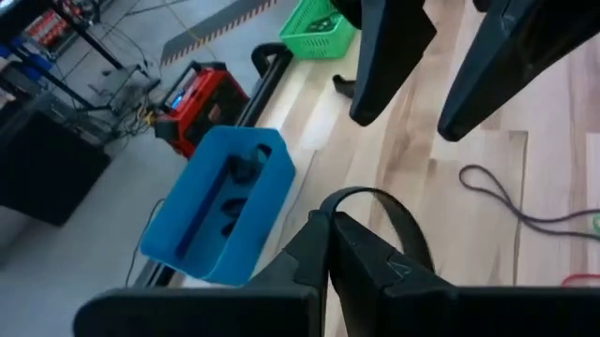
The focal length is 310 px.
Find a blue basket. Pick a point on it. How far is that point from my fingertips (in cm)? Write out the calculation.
Where the fingertips would meet: pixel (330, 224), depth ≈ 11.0 cm
Blue basket: pixel (220, 211), depth ≈ 41.4 cm
Forward = object depth − fingertip depth = 41.4 − 11.0 = 30.4 cm
Right of the fingertips ≈ -12.2 cm
Down from the fingertips ≈ 3.5 cm
Distance = √(forward² + right² + down²) = √(30.4² + (-12.2)² + 3.5²) = 32.9 cm
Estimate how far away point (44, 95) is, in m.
2.194
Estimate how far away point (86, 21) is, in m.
2.825
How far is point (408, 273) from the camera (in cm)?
6.2
